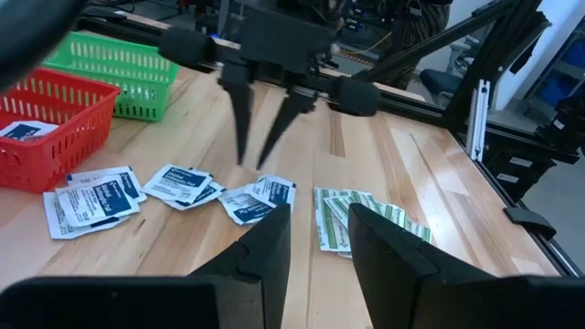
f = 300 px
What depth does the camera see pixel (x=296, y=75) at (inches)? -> Depth: 9.6 inches.
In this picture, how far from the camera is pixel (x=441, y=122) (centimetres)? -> Depth: 58.4 centimetres.
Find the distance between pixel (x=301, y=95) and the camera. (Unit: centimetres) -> It's roughly 24.8 centimetres from the lens.
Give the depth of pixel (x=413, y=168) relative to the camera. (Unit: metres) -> 0.418 metres.
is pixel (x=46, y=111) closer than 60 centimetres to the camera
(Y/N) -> Y.
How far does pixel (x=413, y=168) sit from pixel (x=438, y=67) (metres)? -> Looks like 2.940 metres.
